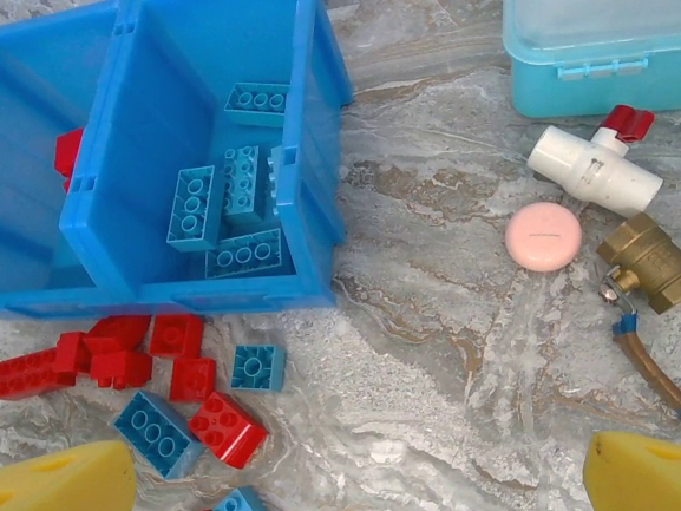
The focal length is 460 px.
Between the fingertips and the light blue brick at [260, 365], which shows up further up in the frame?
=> the light blue brick at [260, 365]
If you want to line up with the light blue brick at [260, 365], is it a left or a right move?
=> left
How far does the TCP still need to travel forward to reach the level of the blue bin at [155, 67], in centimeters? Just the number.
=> 33.4
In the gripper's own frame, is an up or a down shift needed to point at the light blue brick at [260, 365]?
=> down
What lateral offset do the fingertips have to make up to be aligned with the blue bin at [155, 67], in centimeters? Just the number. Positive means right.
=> -15.9
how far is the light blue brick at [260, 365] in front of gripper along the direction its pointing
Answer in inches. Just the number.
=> 7.9
